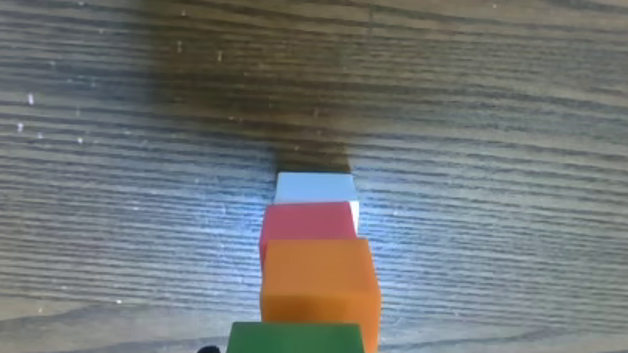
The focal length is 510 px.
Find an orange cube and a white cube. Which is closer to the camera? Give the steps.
Orange cube: at (319, 274), depth: about 11.6 cm
White cube: at (302, 187), depth: about 16.6 cm
Comparison: 11.6 < 16.6
Closer to the camera: orange cube
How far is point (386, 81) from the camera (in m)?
0.16
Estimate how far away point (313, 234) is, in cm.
13.5
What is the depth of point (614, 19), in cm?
15.6
